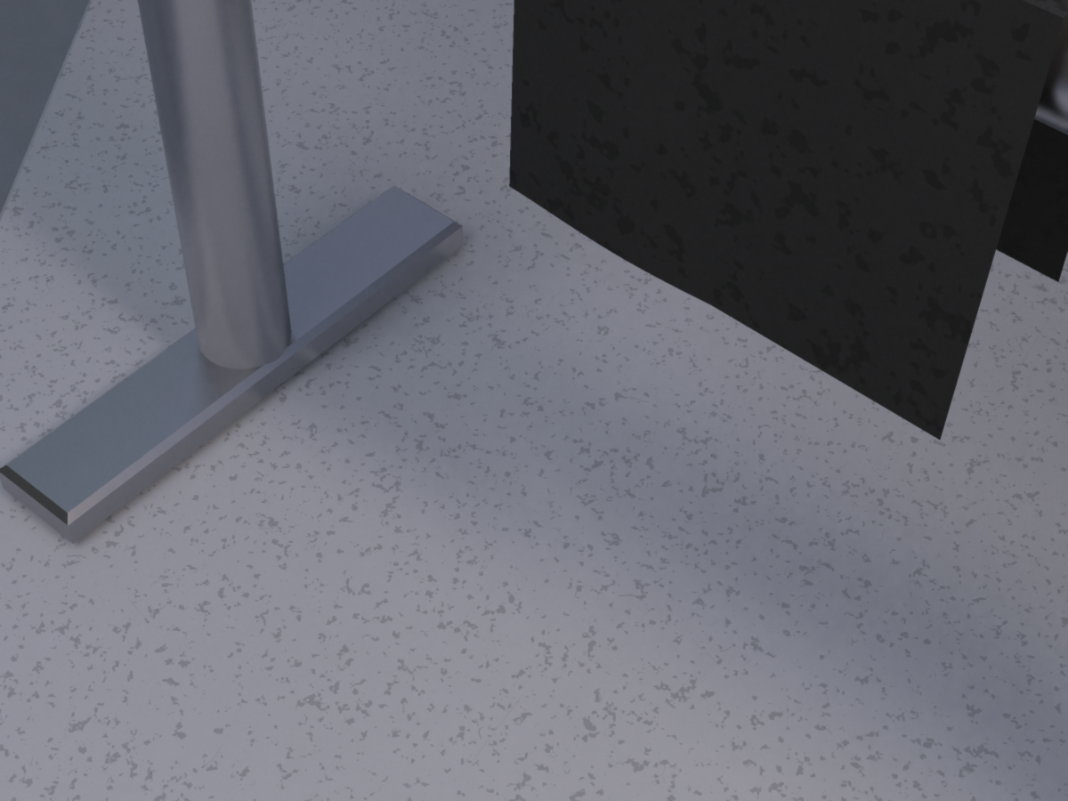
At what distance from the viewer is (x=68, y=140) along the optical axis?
61.7 centimetres

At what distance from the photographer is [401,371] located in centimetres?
54.6

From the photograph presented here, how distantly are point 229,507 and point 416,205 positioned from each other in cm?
12.5

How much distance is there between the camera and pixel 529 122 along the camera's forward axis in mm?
361

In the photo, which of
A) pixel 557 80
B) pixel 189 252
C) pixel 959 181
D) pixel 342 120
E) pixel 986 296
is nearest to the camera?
pixel 959 181

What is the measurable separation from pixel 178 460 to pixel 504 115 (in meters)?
0.185

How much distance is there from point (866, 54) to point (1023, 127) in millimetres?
29

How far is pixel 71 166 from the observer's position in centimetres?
60.8

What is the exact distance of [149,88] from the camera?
0.637 meters

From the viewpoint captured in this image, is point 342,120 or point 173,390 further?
point 342,120

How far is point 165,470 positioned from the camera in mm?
515

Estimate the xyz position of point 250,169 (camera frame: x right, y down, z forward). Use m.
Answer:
(-0.075, -0.061, 0.480)

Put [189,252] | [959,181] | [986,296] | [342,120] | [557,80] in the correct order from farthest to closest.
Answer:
[342,120], [986,296], [189,252], [557,80], [959,181]

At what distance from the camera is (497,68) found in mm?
647

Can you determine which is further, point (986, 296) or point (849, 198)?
point (986, 296)

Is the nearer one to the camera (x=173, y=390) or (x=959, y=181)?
(x=959, y=181)

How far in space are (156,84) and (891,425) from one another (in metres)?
0.231

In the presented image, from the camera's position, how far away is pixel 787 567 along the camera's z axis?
1.635 ft

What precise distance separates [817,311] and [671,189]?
0.036 meters

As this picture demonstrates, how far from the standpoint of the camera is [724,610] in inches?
19.22

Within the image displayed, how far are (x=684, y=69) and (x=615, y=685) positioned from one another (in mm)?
199

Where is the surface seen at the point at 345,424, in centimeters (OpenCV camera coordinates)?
(-5.5, 0.7, 53.1)

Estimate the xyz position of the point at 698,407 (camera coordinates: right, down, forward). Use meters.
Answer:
(0.049, 0.002, 0.538)
